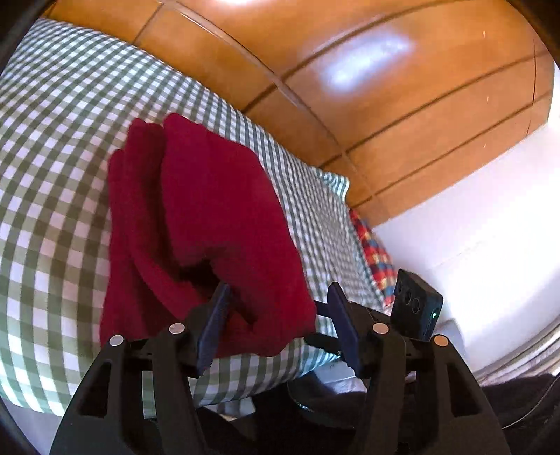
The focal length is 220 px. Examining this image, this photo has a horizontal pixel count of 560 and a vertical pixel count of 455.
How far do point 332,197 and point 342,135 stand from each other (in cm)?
24.1

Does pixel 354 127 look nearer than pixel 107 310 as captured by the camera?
No

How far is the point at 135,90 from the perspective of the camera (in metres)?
0.253

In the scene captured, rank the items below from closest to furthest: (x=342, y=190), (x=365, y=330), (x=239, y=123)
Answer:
1. (x=365, y=330)
2. (x=239, y=123)
3. (x=342, y=190)

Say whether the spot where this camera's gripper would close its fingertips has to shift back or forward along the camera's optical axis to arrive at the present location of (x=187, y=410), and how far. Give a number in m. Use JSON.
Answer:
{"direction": "back", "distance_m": 0.090}

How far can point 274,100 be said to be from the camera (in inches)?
21.88

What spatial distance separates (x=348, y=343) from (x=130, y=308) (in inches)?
6.51

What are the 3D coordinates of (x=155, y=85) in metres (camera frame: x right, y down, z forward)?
(-0.243, -0.285, 0.297)

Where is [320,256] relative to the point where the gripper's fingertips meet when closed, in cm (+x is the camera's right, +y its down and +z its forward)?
(8.5, 1.6, 34.9)

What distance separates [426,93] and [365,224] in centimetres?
61.0

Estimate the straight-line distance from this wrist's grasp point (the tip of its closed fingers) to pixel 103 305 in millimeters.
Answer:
153

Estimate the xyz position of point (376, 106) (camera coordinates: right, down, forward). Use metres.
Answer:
(0.318, -0.427, 0.594)

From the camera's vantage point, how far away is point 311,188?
0.654 m

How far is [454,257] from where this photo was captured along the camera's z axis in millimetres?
1028

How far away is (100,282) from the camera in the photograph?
0.450 ft

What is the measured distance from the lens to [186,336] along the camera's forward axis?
0.071 metres

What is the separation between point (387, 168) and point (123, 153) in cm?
98.2

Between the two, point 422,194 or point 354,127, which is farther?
point 422,194

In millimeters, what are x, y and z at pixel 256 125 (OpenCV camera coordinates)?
(-69, -291, 535)

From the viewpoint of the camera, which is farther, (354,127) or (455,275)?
(455,275)

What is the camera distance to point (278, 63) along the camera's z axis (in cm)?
45.4

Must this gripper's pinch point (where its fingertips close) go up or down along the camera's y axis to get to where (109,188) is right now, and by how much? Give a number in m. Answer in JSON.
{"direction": "up", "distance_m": 0.082}

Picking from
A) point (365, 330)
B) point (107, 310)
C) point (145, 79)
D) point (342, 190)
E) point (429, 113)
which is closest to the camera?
point (365, 330)

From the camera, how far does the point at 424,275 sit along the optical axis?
3.826 ft

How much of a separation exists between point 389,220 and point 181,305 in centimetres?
142.7

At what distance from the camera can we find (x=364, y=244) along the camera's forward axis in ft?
2.710

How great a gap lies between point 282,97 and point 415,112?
0.501 metres
